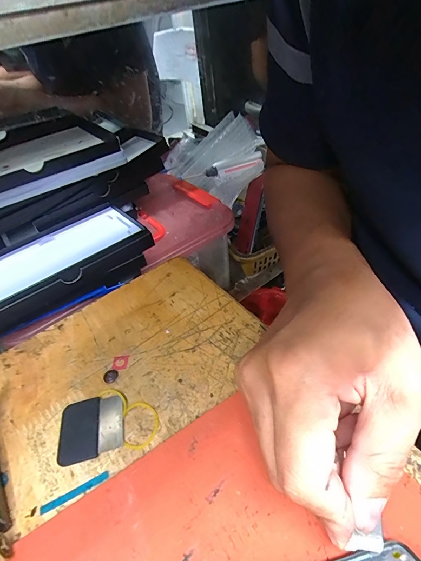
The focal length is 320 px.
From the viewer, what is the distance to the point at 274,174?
0.35 meters

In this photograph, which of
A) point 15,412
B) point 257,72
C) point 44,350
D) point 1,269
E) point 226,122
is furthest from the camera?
point 257,72

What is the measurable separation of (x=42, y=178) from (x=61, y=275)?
112 mm

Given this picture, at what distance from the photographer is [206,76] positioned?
708 millimetres

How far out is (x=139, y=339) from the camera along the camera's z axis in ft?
0.84

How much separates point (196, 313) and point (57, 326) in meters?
0.12

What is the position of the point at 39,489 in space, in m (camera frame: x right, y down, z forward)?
(-0.100, 0.122, 0.186)

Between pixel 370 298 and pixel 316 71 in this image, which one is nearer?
pixel 370 298

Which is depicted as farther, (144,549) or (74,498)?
(74,498)

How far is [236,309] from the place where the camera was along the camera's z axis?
0.27m

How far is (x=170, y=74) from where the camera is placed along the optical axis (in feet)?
2.85

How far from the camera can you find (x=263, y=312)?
74.9 centimetres

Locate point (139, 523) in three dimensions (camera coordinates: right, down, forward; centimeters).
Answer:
(-3.7, 12.6, 16.6)

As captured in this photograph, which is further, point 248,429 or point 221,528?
point 248,429

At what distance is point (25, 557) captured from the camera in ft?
0.52

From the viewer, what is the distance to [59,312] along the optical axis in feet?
1.03

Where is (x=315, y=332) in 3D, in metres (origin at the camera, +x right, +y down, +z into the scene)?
(0.047, 0.023, 0.143)

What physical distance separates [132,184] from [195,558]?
0.36 m

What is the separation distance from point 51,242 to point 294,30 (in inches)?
11.72

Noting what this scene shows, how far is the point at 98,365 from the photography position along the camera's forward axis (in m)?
0.24

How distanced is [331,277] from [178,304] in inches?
5.57

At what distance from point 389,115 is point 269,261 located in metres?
0.32

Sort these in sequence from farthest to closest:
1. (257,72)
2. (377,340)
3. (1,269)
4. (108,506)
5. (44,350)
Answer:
(257,72) → (1,269) → (44,350) → (108,506) → (377,340)
